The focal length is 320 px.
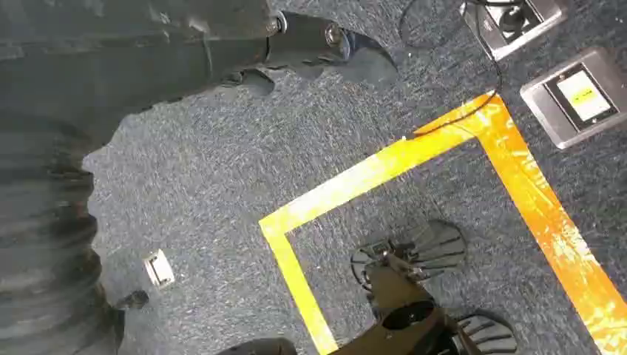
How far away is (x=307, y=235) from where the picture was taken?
75.0 cm

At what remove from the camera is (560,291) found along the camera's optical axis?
51.6 cm

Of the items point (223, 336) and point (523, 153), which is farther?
point (223, 336)

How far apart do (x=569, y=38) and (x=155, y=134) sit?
1038 mm

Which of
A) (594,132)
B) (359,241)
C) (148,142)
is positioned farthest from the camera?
(148,142)

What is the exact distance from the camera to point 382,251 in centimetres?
64.5

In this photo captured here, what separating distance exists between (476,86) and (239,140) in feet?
1.82

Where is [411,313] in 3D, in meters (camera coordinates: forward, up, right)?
(0.296, -0.124, 0.092)

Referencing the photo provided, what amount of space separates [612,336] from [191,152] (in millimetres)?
975

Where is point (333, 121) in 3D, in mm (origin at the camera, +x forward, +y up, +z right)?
(700, 125, 46)

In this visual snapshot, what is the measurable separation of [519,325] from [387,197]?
31.3 centimetres

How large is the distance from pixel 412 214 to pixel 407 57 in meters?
0.30

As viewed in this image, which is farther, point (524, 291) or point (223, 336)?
point (223, 336)

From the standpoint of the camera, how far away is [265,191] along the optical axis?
31.65 inches

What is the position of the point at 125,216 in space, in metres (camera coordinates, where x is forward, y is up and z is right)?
(1.111, -0.130, -0.652)

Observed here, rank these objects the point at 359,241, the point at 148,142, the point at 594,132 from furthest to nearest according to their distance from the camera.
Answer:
the point at 148,142
the point at 359,241
the point at 594,132

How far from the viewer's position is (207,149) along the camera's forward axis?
898mm

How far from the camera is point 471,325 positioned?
0.58 meters

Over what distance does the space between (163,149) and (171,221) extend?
0.23m

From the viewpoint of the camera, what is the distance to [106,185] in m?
1.16

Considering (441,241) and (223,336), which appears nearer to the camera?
(441,241)

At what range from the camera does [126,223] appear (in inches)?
43.66

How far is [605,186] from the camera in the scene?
1.579ft
